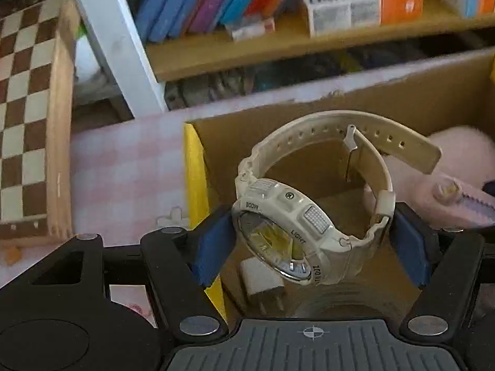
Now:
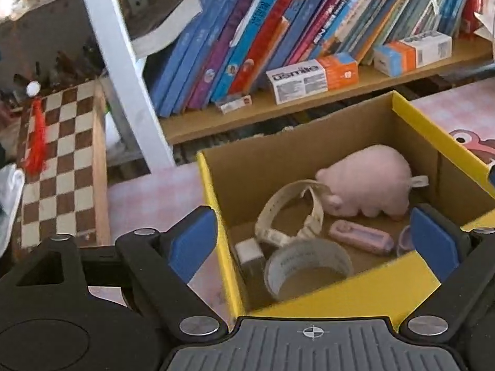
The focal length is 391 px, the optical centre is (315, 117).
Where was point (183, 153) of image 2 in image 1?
[180, 90]
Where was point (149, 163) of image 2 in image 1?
[131, 106]
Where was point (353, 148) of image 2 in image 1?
[427, 128]
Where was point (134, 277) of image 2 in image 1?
on the gripper
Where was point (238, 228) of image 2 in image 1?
hidden
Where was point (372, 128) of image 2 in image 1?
[456, 103]
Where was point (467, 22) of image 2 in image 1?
out of view
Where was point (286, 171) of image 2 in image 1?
[323, 154]
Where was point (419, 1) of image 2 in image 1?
out of view
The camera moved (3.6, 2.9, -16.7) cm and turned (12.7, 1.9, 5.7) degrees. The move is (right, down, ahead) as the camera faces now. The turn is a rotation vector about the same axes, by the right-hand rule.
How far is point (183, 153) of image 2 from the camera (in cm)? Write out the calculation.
In image 1: (180, 90)
Lens distortion: too large to triangulate
Depth by eye ≈ 65.5 cm
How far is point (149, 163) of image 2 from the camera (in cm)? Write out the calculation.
In image 1: (131, 106)
Lens distortion: too large to triangulate
Depth by eye ≈ 56.9 cm
